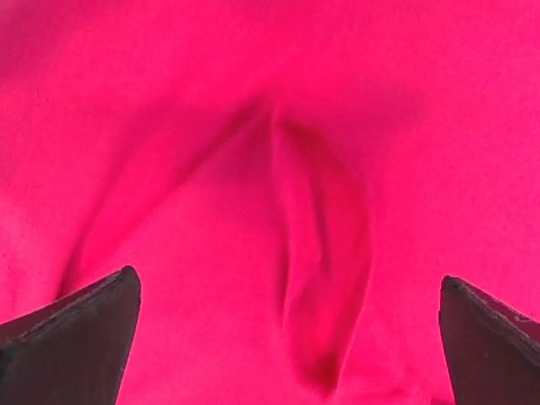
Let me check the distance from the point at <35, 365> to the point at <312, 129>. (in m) That's roughly 0.156 m.
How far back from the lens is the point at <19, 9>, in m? Approximately 0.190 m.
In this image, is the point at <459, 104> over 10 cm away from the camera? Yes.
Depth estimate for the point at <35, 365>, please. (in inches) The camera is 3.8 in from the point at <35, 365>.
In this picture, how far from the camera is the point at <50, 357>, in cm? 10.2 cm.
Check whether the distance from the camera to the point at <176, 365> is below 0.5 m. Yes.
